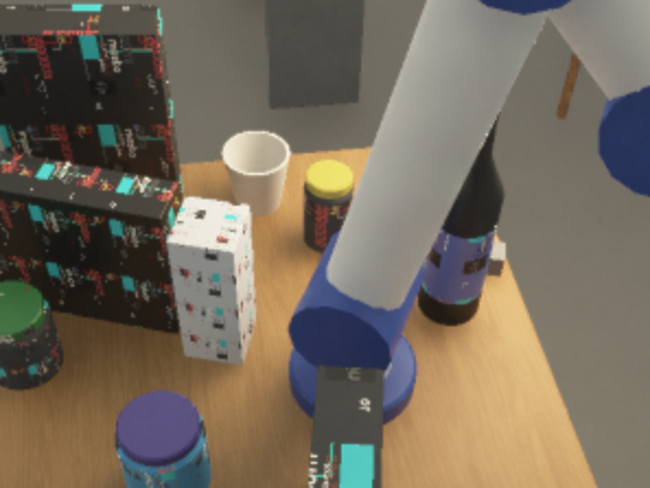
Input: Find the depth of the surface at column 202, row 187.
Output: 1273 millimeters
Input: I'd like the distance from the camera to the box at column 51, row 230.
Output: 1012 millimeters
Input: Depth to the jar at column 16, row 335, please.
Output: 973 millimeters
